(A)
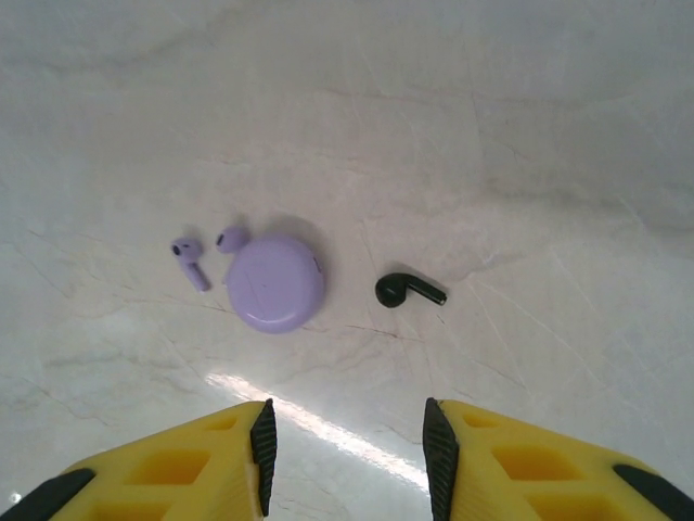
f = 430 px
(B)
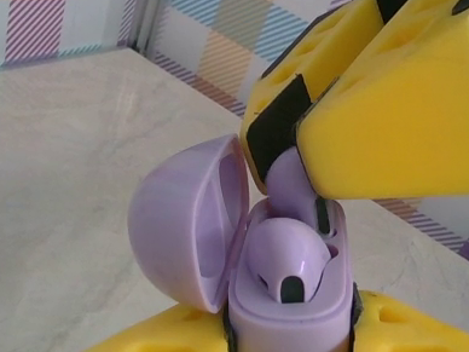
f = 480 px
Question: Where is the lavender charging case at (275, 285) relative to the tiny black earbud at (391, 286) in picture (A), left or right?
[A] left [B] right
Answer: [A]

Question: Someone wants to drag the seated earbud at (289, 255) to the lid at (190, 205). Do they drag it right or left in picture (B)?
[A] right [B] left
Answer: [B]

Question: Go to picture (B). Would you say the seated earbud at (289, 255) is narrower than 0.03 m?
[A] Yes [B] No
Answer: [A]

